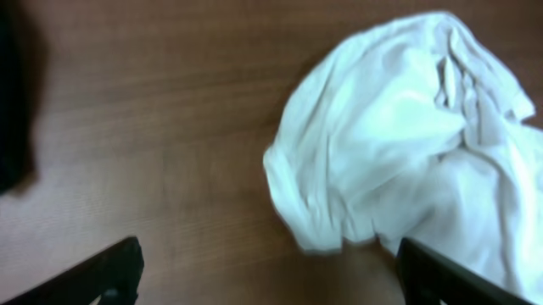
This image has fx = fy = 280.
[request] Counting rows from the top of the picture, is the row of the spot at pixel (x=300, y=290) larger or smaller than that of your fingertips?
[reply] Larger.
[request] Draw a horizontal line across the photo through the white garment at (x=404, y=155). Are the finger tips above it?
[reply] No.
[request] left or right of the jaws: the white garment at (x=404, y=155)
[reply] Right.
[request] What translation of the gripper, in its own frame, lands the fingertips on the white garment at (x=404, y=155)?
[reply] 10.6 cm right, then 2.6 cm down, then 12.5 cm forward.
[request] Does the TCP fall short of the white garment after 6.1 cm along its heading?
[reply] Yes.
